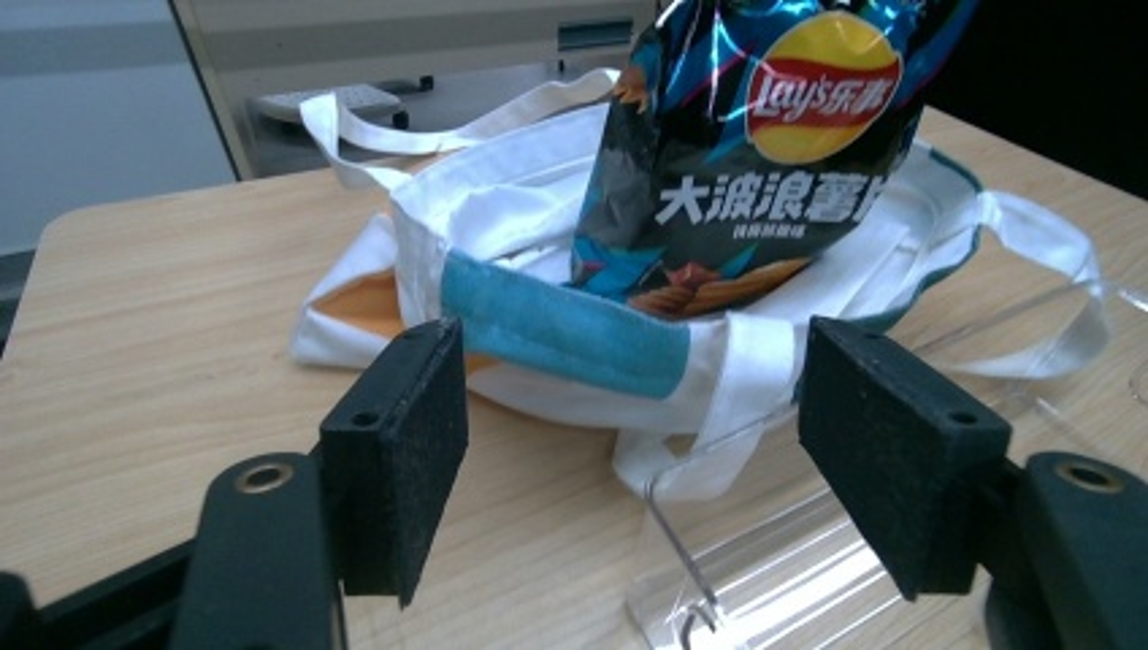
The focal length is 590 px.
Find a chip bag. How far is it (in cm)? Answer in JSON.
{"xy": [767, 106], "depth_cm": 21.6}
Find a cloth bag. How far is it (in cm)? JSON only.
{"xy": [588, 364], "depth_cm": 20.7}
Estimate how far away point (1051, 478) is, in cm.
6.2
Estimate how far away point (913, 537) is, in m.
0.07
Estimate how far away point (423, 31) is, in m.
1.34
